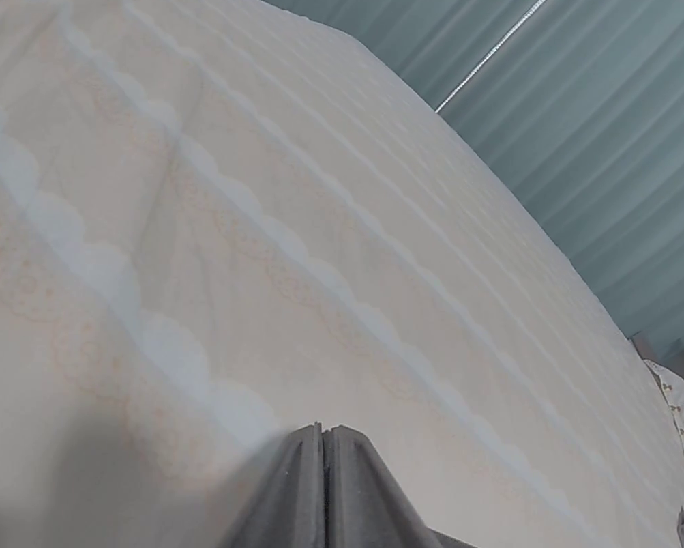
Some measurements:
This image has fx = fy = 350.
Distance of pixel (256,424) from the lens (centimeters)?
10 cm

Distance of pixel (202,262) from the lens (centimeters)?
12 cm

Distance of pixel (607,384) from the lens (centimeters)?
44 cm

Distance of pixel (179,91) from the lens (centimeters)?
18 cm

